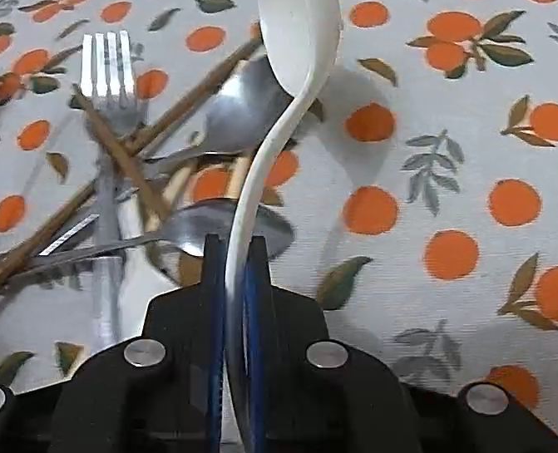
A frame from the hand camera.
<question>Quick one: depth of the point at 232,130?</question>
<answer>8.2 in</answer>
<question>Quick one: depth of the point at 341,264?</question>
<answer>7.1 in</answer>
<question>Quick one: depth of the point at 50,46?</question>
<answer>11.3 in</answer>
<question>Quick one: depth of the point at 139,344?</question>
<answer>3.3 in</answer>
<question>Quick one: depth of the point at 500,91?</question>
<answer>8.0 in</answer>
